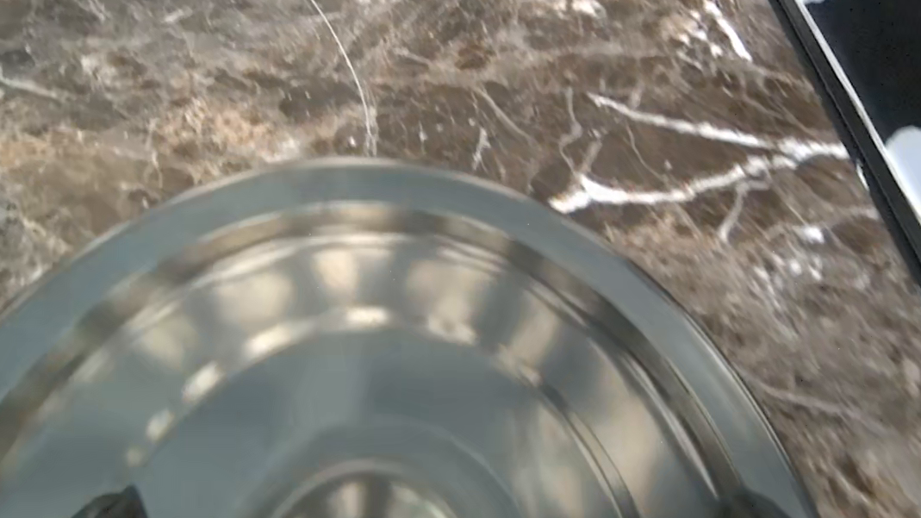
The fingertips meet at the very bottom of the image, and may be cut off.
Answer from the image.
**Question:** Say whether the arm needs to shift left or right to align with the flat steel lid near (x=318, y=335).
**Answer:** left

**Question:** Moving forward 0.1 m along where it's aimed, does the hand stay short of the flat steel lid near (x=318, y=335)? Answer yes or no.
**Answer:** no

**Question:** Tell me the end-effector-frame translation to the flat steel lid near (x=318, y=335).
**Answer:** left 0.032 m / down 0.028 m / forward 0.074 m

